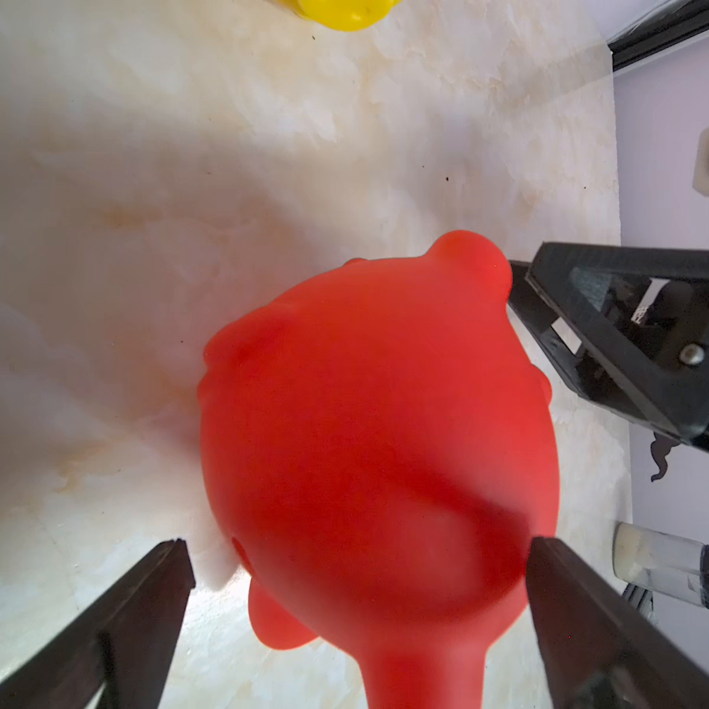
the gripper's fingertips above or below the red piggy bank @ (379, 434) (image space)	below
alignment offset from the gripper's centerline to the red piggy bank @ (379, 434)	0.2 inches to the right / 1.2 inches up
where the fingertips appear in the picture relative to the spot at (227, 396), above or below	below
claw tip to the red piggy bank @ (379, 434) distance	1.2 inches
